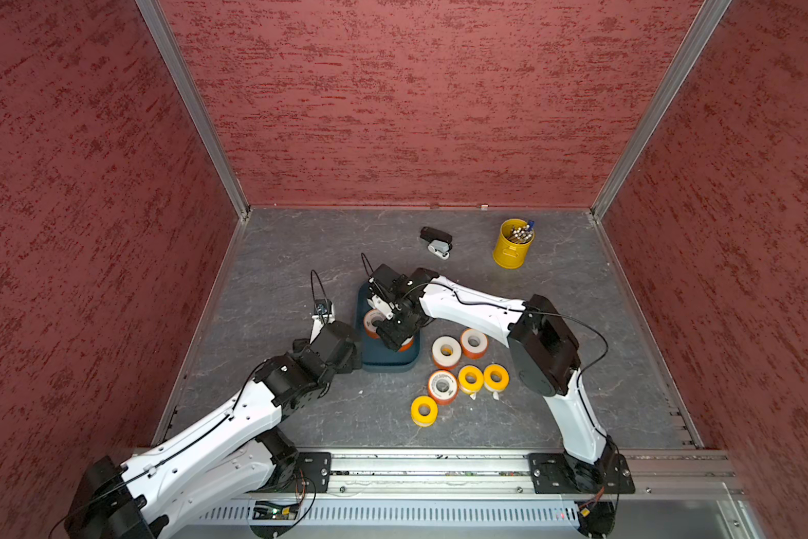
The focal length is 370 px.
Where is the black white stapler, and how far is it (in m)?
(439, 245), 1.098 m
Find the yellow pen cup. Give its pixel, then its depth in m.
(516, 236), 0.944 m
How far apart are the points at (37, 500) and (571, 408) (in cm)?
83.7
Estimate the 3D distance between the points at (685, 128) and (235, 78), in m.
1.109
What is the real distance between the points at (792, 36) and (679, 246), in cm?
45.6
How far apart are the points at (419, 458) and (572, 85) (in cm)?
95.3
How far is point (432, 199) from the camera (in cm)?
125.1
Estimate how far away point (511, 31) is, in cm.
83.7
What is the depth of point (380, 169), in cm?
114.7
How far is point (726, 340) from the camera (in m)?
0.782
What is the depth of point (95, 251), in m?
0.676
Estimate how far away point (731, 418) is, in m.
0.772
